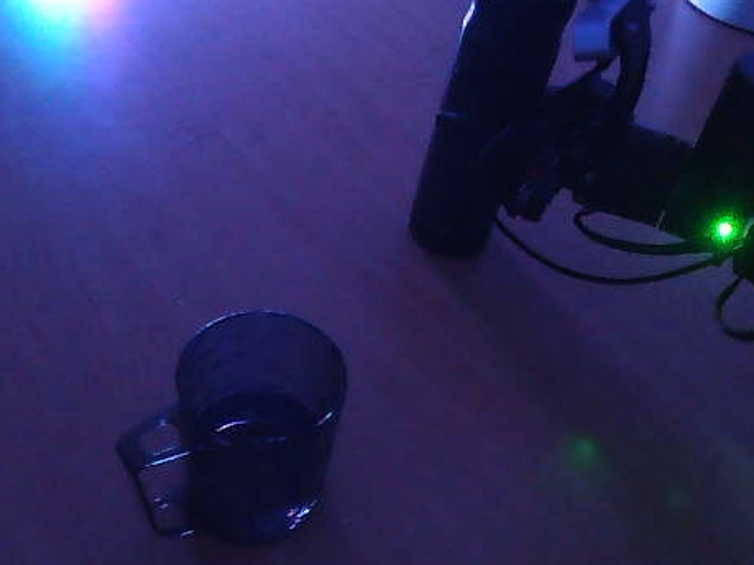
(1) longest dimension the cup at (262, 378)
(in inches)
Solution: Roughly 5 inches at its longest.
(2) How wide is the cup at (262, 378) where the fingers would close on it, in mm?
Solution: Approximately 77 millimeters.
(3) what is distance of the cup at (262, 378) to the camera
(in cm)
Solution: Approximately 38 centimeters.
